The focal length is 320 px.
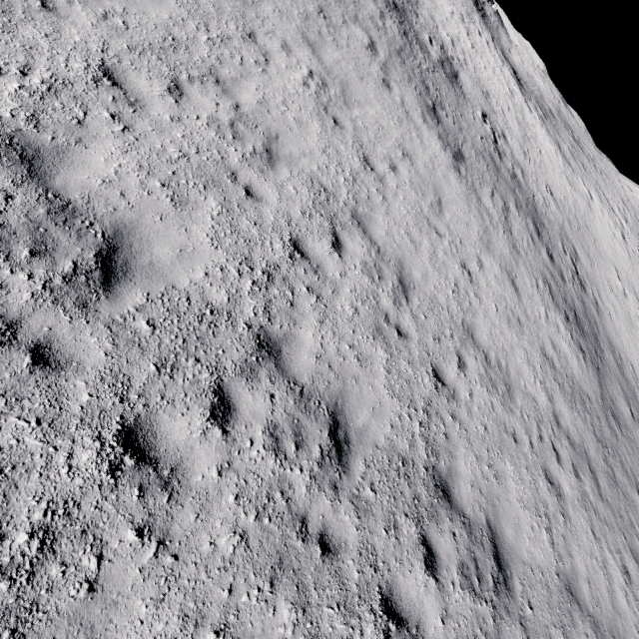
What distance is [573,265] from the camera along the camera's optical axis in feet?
52.5

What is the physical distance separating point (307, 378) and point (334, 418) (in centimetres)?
79

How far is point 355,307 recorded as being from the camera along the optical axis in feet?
21.0

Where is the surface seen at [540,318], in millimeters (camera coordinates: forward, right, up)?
(11359, 7863, 53)

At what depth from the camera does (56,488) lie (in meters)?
3.09

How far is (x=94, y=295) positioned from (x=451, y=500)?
6657mm

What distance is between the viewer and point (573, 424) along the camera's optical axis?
988 cm

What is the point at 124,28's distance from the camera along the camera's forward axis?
228 inches

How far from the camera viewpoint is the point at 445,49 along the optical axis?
16.5 m

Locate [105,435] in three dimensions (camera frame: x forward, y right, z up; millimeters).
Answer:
(3463, -2321, -1261)

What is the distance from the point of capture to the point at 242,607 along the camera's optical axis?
138 inches

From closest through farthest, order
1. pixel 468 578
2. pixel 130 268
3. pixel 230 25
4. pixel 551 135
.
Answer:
1. pixel 130 268
2. pixel 468 578
3. pixel 230 25
4. pixel 551 135

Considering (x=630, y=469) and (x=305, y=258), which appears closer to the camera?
(x=305, y=258)

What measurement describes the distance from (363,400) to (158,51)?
7.56m

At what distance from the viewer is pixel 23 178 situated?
4.05 meters

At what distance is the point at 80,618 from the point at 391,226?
8.39 meters

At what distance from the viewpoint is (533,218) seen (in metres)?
14.9

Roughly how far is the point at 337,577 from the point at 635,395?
1753cm

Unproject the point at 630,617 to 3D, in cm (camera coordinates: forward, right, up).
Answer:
(755, 735, -705)

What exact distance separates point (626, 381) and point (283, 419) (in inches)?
691

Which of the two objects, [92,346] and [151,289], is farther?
[151,289]

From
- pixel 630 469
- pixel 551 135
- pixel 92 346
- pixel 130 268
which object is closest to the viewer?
pixel 92 346

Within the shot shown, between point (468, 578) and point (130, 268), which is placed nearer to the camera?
point (130, 268)
